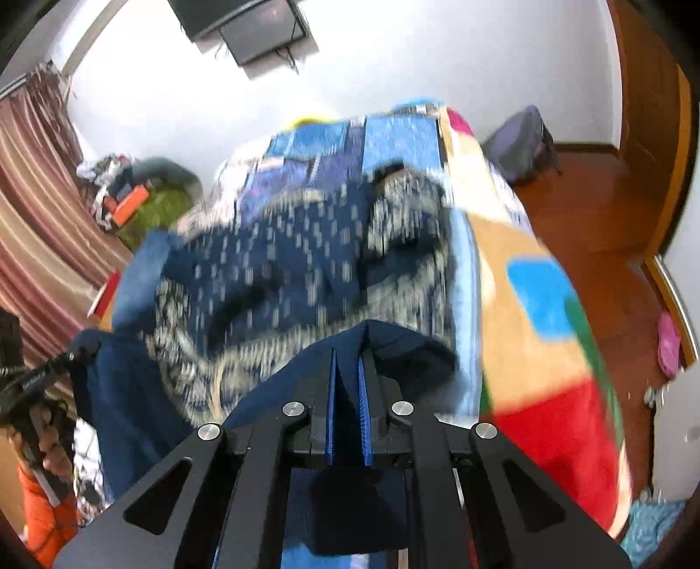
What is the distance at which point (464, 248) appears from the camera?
26.3 centimetres

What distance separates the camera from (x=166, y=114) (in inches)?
46.07

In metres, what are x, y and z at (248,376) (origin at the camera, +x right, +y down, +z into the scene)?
(-0.087, 0.081, 0.234)

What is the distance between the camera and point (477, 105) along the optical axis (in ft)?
3.58

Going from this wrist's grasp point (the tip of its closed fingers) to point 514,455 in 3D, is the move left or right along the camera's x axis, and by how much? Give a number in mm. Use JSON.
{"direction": "right", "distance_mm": 44}

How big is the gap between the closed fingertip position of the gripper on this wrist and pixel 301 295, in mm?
134

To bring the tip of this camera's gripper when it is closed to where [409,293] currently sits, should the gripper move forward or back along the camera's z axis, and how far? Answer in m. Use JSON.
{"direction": "forward", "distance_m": 0.110}

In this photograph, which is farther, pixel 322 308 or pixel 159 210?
pixel 159 210

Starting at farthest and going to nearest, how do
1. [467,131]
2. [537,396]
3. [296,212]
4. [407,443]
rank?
[467,131] > [296,212] > [537,396] > [407,443]

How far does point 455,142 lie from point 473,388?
63.5 centimetres

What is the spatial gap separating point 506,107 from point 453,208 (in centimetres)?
139.9

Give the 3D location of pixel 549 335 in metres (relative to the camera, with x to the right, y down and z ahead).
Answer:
(0.186, 0.040, 0.187)

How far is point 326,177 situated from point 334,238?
1.269 ft

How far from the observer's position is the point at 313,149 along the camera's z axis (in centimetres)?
66.5

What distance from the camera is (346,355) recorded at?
0.11 metres

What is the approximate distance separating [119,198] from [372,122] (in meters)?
1.53

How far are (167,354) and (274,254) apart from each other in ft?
0.76

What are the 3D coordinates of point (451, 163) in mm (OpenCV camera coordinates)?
(259, -298, 549)

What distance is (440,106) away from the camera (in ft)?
1.97

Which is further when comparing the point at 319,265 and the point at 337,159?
the point at 337,159

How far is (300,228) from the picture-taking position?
0.34m

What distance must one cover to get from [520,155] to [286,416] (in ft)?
4.73

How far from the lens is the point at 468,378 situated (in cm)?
18.4

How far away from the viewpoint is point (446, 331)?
20.9 centimetres

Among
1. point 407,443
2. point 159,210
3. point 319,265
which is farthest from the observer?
point 159,210

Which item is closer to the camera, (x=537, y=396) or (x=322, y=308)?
(x=537, y=396)

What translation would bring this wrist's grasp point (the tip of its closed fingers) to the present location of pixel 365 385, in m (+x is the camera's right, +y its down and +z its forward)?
(0.007, -0.005, -0.043)
